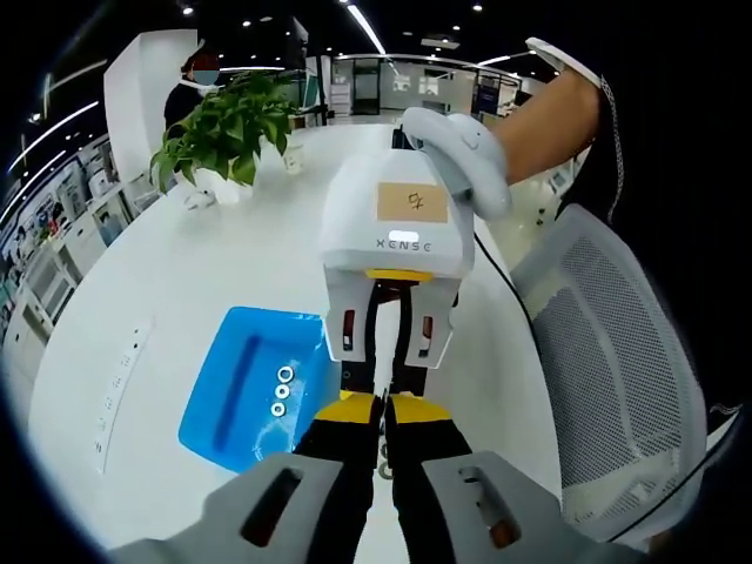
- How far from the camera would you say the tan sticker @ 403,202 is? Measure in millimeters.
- about 85 millimeters
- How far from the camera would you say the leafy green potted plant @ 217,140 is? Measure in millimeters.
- about 385 millimeters
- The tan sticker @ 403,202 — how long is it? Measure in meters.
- about 0.025 meters
